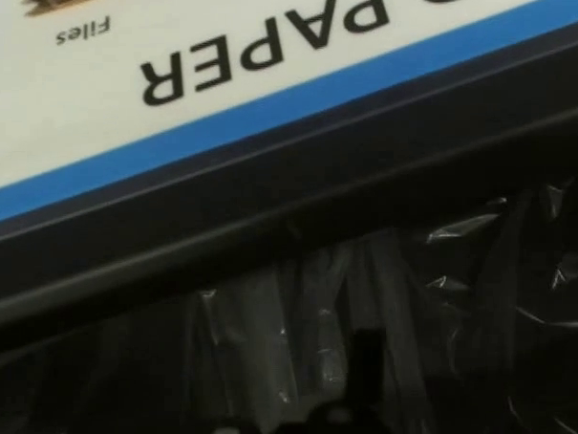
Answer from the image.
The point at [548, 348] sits 48.4 cm from the camera.
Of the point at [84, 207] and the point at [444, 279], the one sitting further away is the point at [444, 279].
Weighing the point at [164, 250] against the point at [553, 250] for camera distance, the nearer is the point at [164, 250].
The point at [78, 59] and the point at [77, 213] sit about 5.4 cm from each other.
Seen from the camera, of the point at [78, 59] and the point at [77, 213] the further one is the point at [78, 59].
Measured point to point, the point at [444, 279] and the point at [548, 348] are 9.8 cm apart.
